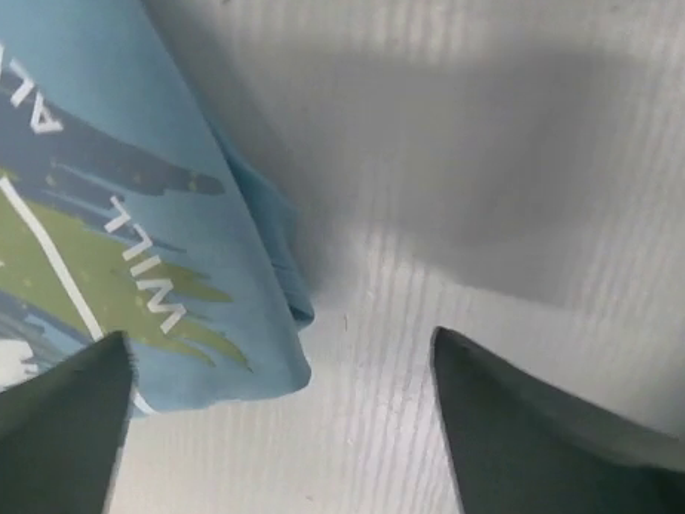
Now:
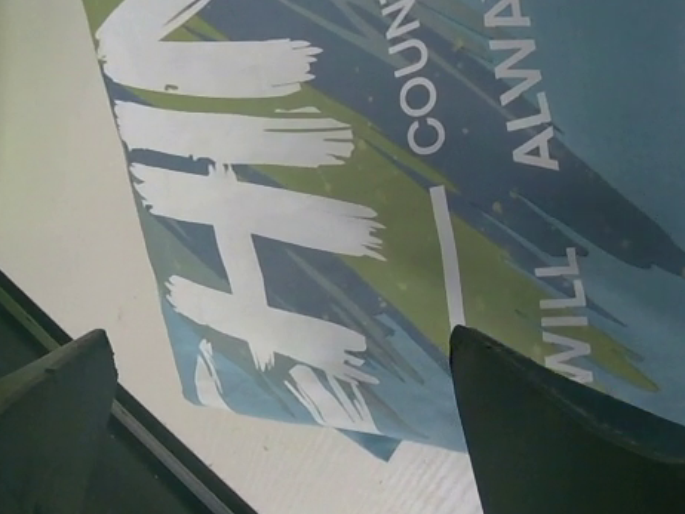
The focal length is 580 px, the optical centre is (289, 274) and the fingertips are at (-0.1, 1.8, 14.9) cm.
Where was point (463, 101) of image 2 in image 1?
out of view
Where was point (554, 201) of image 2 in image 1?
[79, 158]
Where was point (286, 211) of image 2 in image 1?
out of view
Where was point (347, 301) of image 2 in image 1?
out of view
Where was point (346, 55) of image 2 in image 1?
out of view
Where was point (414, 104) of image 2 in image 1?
out of view
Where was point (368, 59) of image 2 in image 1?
out of view
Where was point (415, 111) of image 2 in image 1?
out of view
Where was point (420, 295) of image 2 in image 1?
[44, 286]
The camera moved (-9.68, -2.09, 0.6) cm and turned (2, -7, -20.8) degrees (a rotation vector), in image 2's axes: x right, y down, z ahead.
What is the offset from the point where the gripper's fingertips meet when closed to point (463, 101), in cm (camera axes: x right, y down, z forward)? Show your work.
Match in image 1: out of view, so can't triangulate
Depth by eye: about 16.8 cm
Right of the camera = (x - centre x) * depth / focal length = (463 - 289) * 16.8 / 580 = 5.0 cm
Down from the camera = (y - centre y) * depth / focal length = (101 - 274) * 16.8 / 580 = -5.0 cm
From the fingertips = (right, down, depth) - fingertips = (5.0, -5.0, 16.8) - (-0.1, 1.8, 14.9) = (5.1, -6.8, 1.9) cm
Between the fingers? no
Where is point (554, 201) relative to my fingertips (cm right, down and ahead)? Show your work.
Match in image 1: (79, 158)
Lens distortion: small
Without the rotation = (79, 158) rotated by (-2, 7, 20.8) degrees = (204, 130)
Disparity in x = 204 - 554 = -350 px
Pixels from centre = 204 - 289 = -85 px
Depth = (focal length * move right - pixels from centre * move ahead) / disparity = (580 * (-9.68) - (-85) * 0.6) / (-350) = (-5614.4 - (-51)) / (-350) = -5563.4 / (-350) = 15.9 cm
Right of the camera = (x - centre x) * depth / focal length = (554 - 289) * 15.9 / 580 = 7.3 cm
Down from the camera = (y - centre y) * depth / focal length = (201 - 274) * 15.9 / 580 = -2.0 cm
From the fingertips = (right, down, depth) - fingertips = (7.3, -2.0, 15.9) - (-0.1, 1.8, 14.9) = (7.4, -3.8, 1.0) cm
Between the fingers? no
